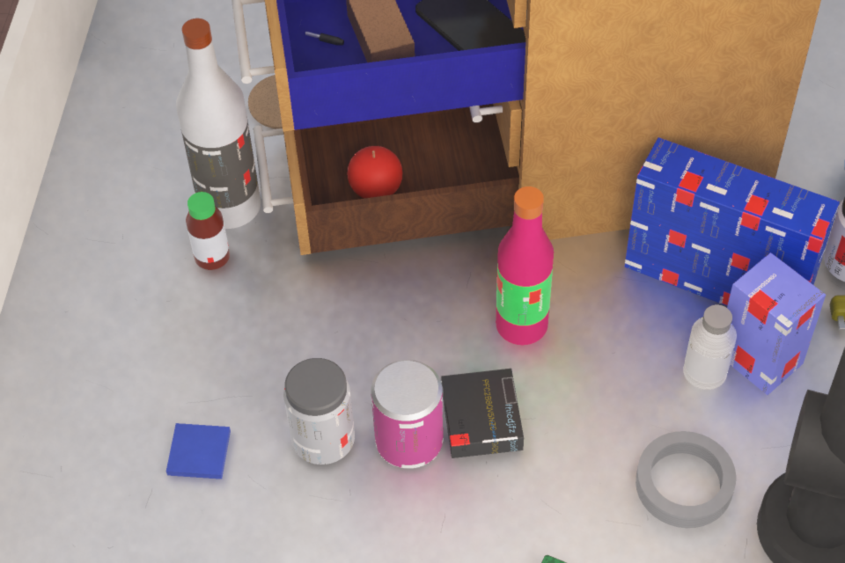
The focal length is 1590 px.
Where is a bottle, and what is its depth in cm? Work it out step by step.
Position in the image: (207, 232)
Endpoints: (188, 234), (223, 227)
Apparent span = sqrt((223 - 188)^2 + (234 - 227)^2) = 36 px
Real span ≈ 4.1 cm
Distance from the camera = focal length * real span / apparent span = 1590 * 4.1 / 36 = 181.1 cm
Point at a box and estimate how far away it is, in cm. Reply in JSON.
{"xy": [772, 322], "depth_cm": 166.0}
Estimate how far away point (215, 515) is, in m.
1.682
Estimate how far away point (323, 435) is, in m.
1.659
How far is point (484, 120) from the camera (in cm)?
197.6
